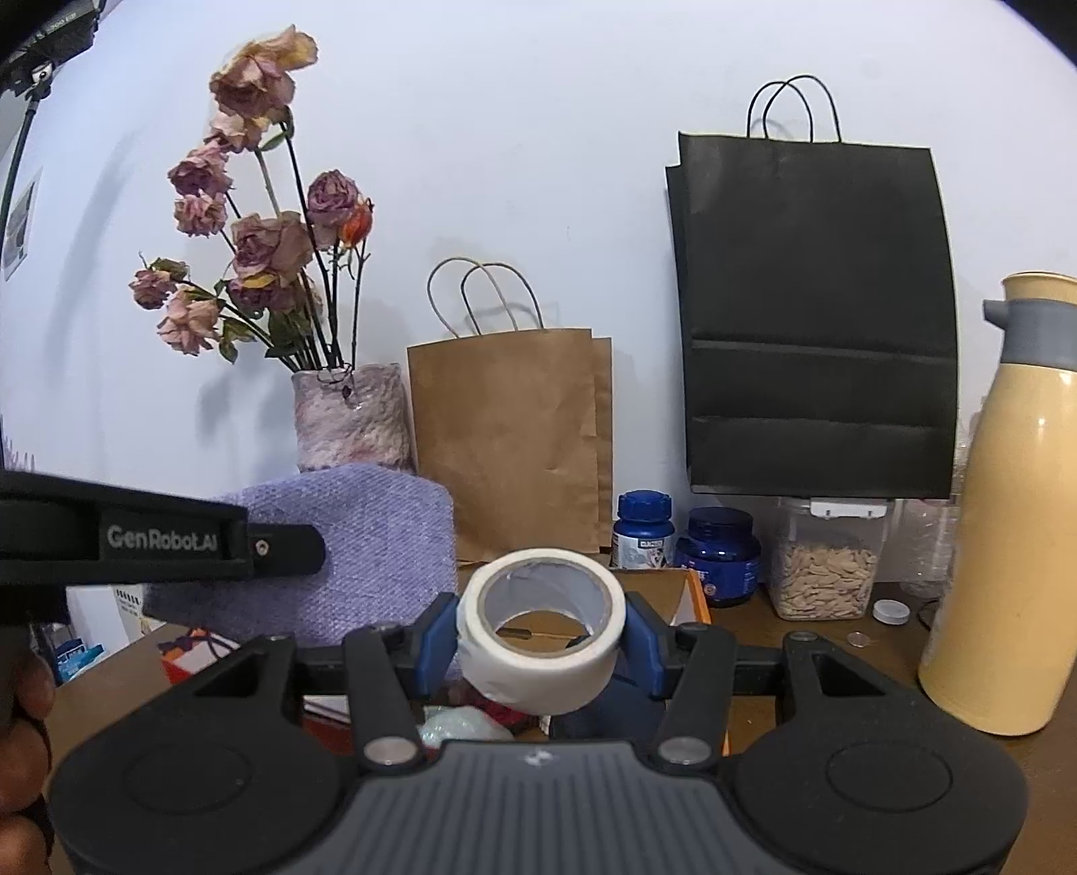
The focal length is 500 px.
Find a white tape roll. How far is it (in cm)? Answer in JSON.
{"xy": [563, 581], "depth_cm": 15.2}
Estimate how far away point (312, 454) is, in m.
0.480
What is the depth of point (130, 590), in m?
0.856
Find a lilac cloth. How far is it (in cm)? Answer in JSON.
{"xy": [383, 523], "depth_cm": 21.5}
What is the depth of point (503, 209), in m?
0.501
